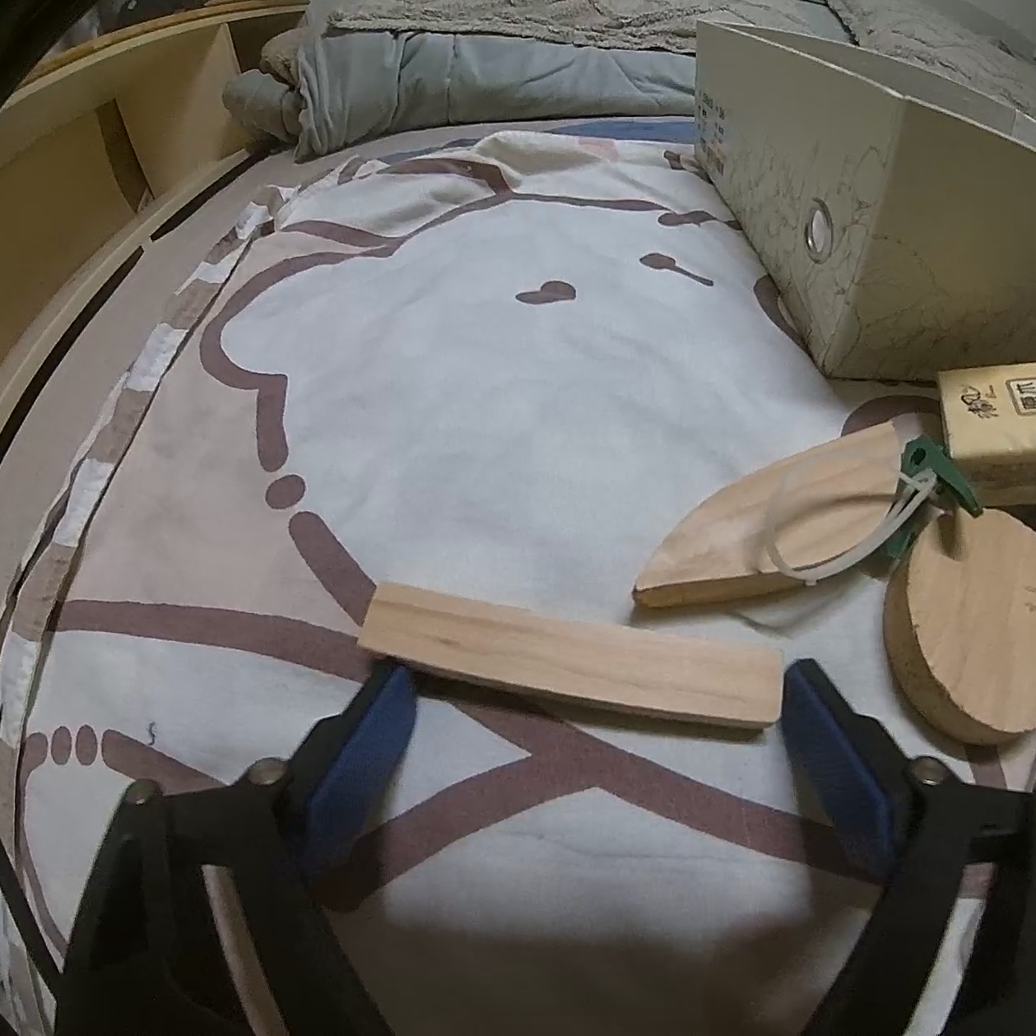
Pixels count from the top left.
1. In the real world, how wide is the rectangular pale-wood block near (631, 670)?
0.017m
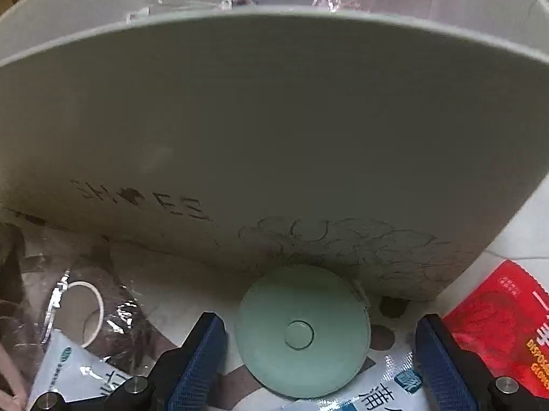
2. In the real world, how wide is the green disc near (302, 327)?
0.048m
